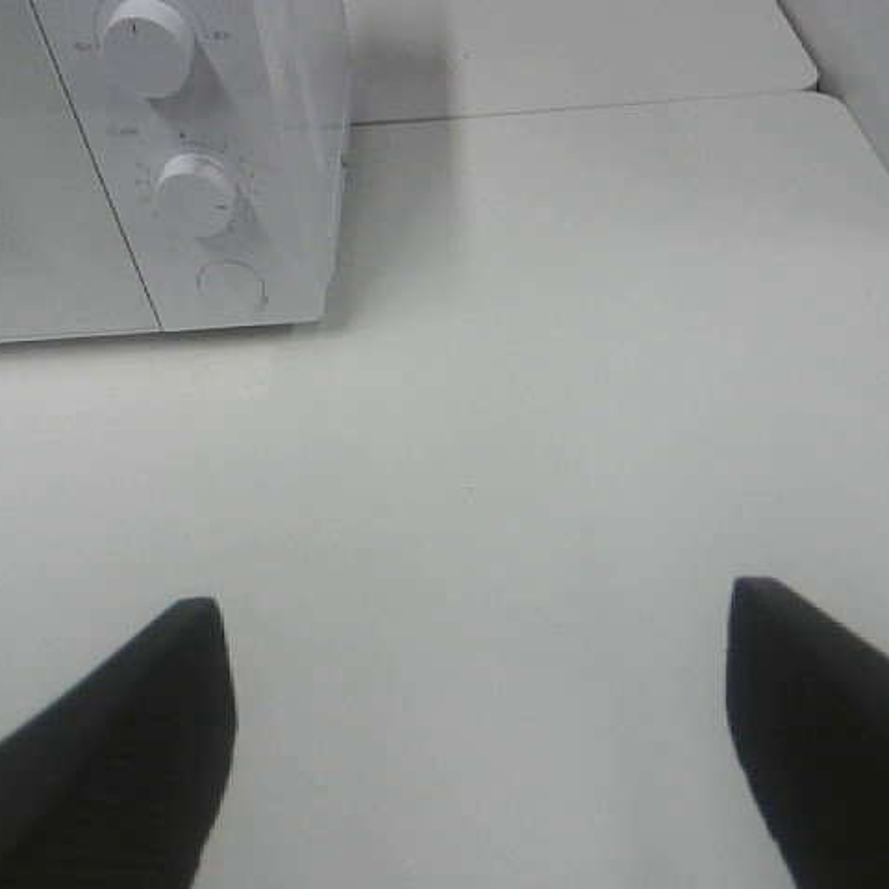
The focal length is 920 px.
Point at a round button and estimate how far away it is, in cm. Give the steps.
Pixel: (147, 41)
Edge pixels: (100, 49), (195, 49)
Apparent size = 195 - 100 = 95 px
Physical size ≈ 3.8 cm
Depth = focal length * physical size / apparent size = 920 * 3.8 / 95 = 36.8 cm
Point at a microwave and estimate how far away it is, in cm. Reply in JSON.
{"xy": [93, 167], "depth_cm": 43.3}
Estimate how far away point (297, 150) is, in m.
0.456
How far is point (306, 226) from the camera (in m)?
0.468
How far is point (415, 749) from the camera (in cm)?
35.7
